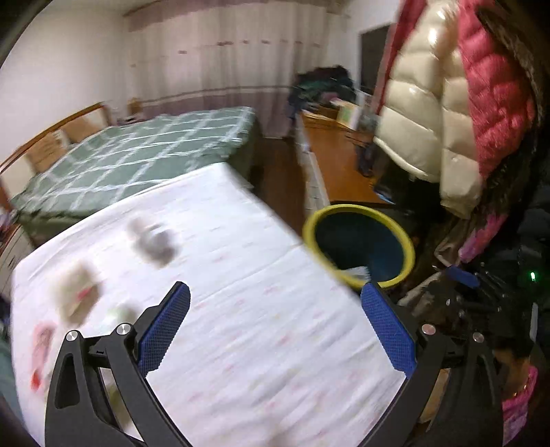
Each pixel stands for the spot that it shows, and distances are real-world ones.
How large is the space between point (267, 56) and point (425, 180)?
107.19 inches

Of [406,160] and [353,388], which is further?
[406,160]

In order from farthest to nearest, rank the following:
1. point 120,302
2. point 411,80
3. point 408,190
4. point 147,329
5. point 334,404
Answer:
point 408,190, point 411,80, point 120,302, point 334,404, point 147,329

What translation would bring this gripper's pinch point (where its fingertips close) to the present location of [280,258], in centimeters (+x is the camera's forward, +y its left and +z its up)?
(17.1, -1.1, -1.0)

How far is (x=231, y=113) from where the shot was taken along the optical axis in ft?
5.730

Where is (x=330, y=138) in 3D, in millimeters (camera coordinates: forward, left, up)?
(1249, -373, 573)

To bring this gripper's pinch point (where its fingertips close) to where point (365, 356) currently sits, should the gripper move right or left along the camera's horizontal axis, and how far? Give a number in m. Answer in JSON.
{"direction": "right", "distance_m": 0.105}

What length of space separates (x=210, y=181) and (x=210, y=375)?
36.5 centimetres

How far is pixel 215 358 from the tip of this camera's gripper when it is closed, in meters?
0.139

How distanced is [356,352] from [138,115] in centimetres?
367.2

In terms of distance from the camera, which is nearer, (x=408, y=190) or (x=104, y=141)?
(x=408, y=190)

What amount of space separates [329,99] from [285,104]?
962 millimetres

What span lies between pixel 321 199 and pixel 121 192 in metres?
0.885

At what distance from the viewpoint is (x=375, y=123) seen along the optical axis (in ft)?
4.439

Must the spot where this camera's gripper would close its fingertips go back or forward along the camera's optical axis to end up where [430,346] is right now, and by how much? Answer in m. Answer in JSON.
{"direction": "back", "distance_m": 0.080}

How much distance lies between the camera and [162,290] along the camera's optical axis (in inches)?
9.95

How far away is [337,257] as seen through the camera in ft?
1.733

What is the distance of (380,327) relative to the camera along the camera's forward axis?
83mm

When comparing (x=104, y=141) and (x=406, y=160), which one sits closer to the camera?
(x=406, y=160)

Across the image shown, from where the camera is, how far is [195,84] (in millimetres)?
2319

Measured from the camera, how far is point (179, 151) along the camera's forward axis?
104.9 centimetres

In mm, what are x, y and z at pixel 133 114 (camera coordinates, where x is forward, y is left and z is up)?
(2462, 2207, 1787)

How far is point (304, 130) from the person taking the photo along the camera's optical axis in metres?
1.380

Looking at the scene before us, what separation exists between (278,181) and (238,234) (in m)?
1.755

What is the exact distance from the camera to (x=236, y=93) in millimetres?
2434

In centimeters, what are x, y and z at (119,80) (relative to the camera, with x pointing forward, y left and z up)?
(194.8, 231.7, 221.4)

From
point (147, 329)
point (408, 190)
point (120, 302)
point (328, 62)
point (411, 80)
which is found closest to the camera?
point (147, 329)
